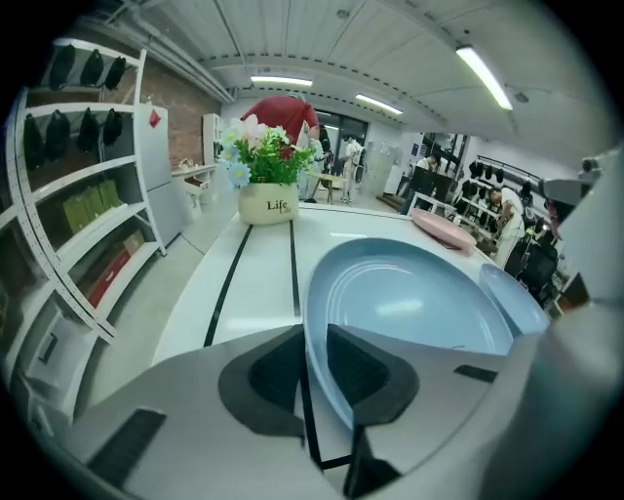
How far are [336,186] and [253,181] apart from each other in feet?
16.842

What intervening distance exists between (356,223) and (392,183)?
576.7 centimetres

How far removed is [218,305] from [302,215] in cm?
26.9

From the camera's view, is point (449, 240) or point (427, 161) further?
point (427, 161)

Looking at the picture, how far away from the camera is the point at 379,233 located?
1.096 ft

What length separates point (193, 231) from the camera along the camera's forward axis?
1658mm

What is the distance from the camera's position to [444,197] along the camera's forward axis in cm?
211.2

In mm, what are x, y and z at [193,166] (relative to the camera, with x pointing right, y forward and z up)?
(-2079, 1902, 1473)

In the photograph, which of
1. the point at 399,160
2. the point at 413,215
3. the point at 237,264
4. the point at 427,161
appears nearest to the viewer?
the point at 237,264

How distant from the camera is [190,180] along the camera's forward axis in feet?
5.512

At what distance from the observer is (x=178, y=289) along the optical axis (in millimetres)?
941

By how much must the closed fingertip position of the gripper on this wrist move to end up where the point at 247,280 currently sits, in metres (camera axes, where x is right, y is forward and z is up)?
(-0.094, 0.067, 0.017)

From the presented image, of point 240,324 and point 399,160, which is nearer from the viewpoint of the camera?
point 240,324

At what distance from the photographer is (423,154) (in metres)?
4.435

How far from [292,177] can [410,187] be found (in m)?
3.186

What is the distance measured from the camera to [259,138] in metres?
0.202

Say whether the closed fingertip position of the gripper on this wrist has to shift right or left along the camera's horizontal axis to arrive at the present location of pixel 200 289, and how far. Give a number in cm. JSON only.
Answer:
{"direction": "left", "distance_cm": 15.2}

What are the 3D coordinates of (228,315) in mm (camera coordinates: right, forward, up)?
(-92, 138, -68)

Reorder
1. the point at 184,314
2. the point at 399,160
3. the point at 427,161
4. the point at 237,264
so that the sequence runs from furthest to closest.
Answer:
the point at 399,160, the point at 427,161, the point at 237,264, the point at 184,314

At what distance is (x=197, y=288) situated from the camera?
6.17 inches

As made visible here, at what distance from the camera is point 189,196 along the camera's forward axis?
172.8 centimetres

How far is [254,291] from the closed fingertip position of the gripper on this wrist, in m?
0.097

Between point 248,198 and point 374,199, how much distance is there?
5076mm

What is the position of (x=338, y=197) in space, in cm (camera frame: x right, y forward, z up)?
(67.6, 395.1, 151.9)

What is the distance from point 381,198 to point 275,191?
5.351m

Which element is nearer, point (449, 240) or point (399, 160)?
point (449, 240)
